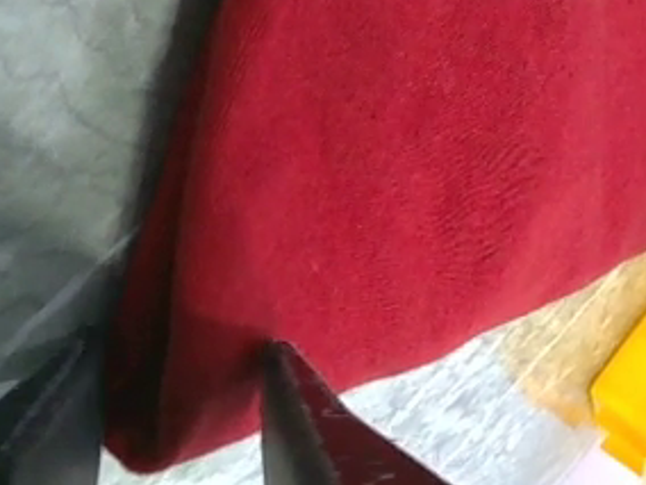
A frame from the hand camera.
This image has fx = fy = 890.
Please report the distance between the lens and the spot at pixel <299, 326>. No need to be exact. 16 centimeters from the camera.
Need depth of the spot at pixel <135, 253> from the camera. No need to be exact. Somewhere near 14 centimeters.
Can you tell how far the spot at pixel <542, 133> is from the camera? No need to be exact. About 18 centimeters.
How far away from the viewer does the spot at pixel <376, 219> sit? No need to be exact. Approximately 16 centimeters.
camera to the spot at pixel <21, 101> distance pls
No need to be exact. That's 11 centimeters.
